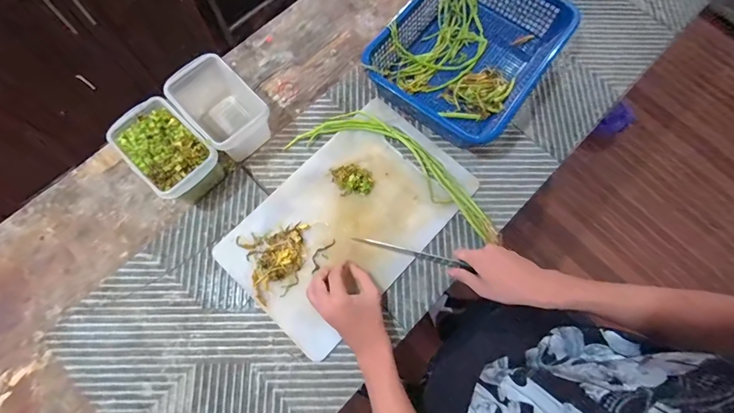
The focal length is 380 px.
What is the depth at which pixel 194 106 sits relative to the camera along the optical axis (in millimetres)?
708

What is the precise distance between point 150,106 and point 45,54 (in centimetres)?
84.5

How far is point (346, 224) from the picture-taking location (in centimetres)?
63.5

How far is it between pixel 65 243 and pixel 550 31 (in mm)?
933

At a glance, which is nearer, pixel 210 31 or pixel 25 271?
pixel 25 271

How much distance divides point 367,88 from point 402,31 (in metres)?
0.126

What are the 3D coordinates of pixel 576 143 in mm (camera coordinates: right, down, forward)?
(381, -115, 692)

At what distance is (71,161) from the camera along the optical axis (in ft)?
4.363

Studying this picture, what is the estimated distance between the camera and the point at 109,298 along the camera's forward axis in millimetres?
602

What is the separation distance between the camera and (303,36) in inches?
29.18

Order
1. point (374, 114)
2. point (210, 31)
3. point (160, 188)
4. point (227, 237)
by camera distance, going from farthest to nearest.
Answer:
1. point (210, 31)
2. point (374, 114)
3. point (227, 237)
4. point (160, 188)

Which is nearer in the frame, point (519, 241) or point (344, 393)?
point (344, 393)

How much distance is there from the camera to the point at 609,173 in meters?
1.710

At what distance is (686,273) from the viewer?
5.255ft

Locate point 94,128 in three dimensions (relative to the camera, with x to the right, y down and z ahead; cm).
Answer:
(-93.7, -26.9, 131.2)

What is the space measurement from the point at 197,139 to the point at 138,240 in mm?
209

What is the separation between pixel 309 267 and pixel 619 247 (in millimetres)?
1545

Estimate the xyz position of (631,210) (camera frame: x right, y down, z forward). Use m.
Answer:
(1.145, 0.016, 1.652)

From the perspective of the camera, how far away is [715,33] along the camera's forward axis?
1.994 m

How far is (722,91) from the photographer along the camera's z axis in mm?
1886

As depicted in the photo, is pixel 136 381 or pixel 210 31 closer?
pixel 136 381

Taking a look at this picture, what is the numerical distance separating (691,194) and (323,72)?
5.811 feet

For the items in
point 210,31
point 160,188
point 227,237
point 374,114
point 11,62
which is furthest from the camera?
point 210,31
